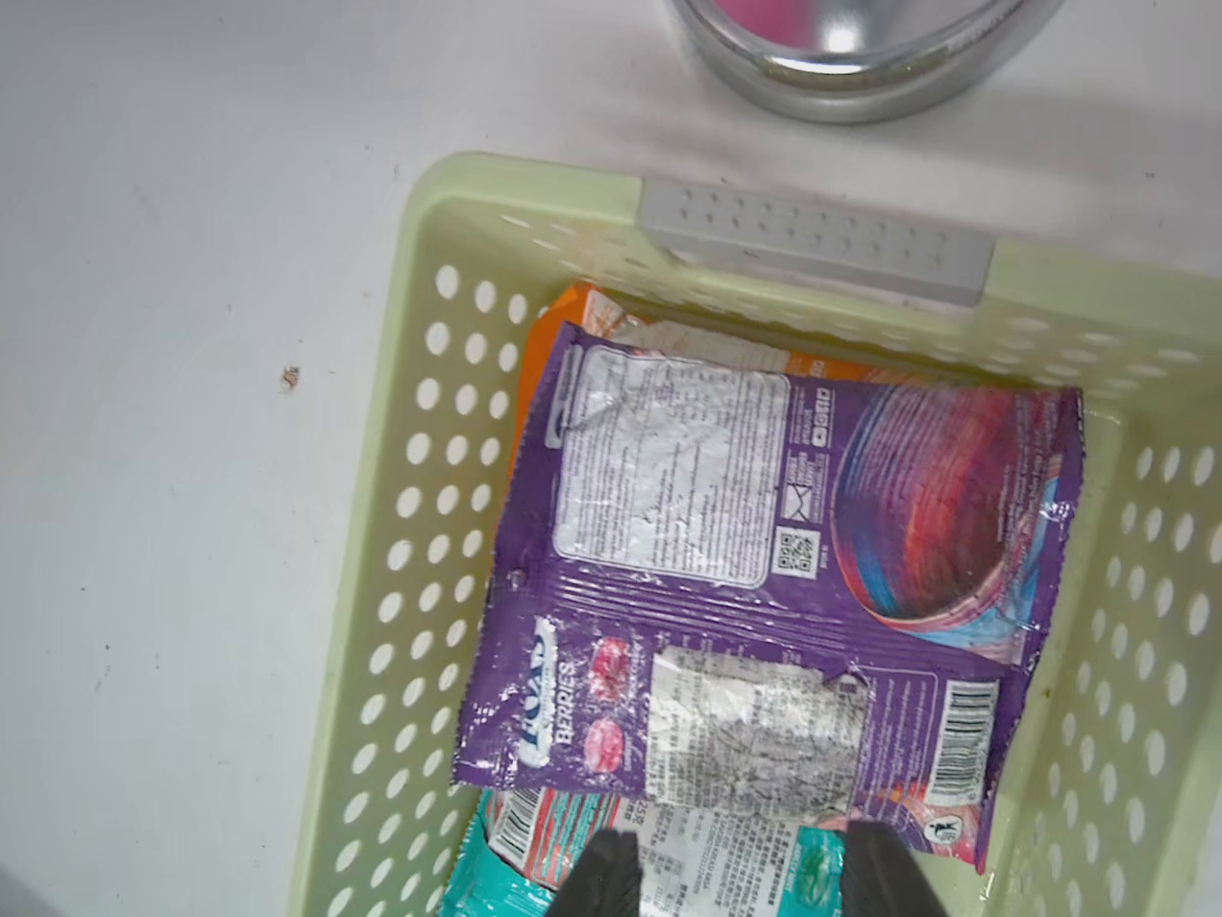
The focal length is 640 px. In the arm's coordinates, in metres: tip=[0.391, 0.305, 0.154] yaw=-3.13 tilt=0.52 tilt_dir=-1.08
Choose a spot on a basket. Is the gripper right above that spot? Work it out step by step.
Basket: pixel (368, 577)
Spot straight below the gripper: (780, 661)
Offset right in the image ≈ -0.110 m
Offset up in the image ≈ 0.023 m
Image right, in the arm's axes = (cos(yaw), sin(yaw)) = (cos(-3.13), sin(-3.13)) = (-1.000, -0.012)
Image up, in the arm's axes = (-sin(yaw), cos(yaw)) = (0.012, -1.000)
Move = offset right · image right + offset up · image up = -0.110 · (-1.000, -0.012) + 0.023 · (0.012, -1.000) = (0.110, -0.022) m
Target = tip + move = (0.391, 0.305) + (0.110, -0.022) = (0.501, 0.283) m
Length of the move = √(0.110² + (-0.022)²) = 0.112 m
Lined up (within 0.02 m)? 0.112 ≥ 0.02, so no
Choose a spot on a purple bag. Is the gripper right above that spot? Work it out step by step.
Purple bag: pixel (726, 577)
Spot straight below the gripper: (780, 661)
Offset right in the image ≈ -0.016 m
Offset up in the image ≈ 0.023 m
Image right, in the arm's axes = (cos(yaw), sin(yaw)) = (cos(-3.13), sin(-3.13)) = (-1.000, -0.012)
Image up, in the arm's axes = (-sin(yaw), cos(yaw)) = (0.012, -1.000)
Move = offset right · image right + offset up · image up = -0.016 · (-1.000, -0.012) + 0.023 · (0.012, -1.000) = (0.016, -0.023) m
Target = tip + move = (0.391, 0.305) + (0.016, -0.023) = (0.407, 0.282) m
Length of the move = √(0.016² + (-0.023)²) = 0.028 m
Lined up (within 0.02 m)? 0.028 ≥ 0.02, so no
